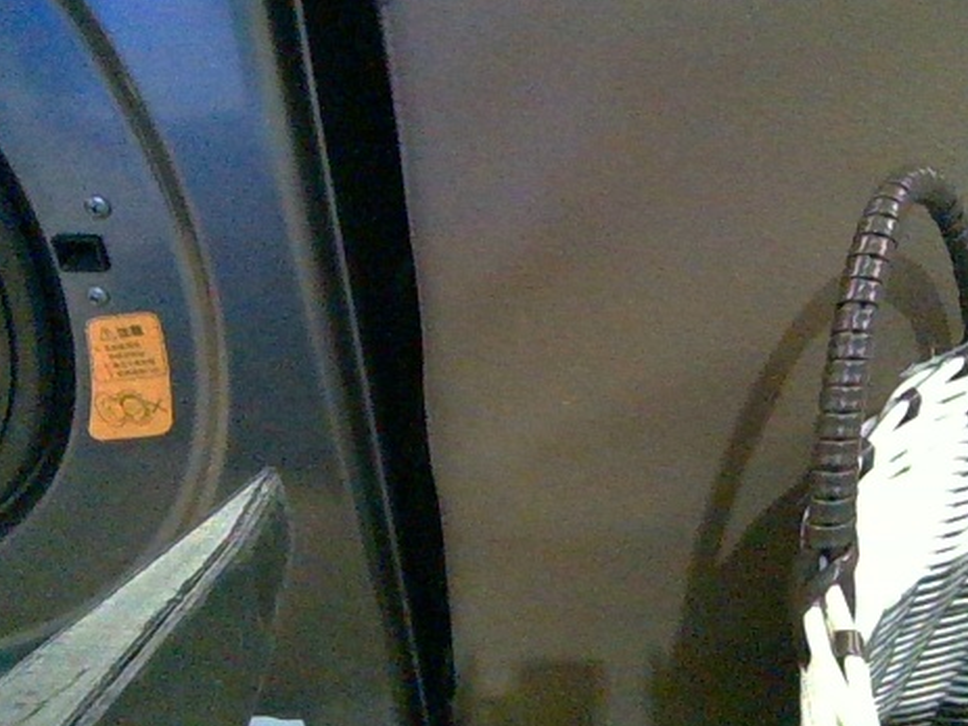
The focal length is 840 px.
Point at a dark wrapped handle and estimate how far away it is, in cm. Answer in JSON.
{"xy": [858, 352], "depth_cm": 19.3}
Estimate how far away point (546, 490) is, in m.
0.36
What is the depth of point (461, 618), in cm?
40.1
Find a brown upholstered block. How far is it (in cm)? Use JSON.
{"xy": [711, 203], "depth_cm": 29.8}
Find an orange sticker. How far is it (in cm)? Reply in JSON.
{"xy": [132, 377], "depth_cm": 32.6}
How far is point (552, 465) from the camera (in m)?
0.35
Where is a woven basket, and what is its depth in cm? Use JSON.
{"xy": [941, 475], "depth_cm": 29.2}
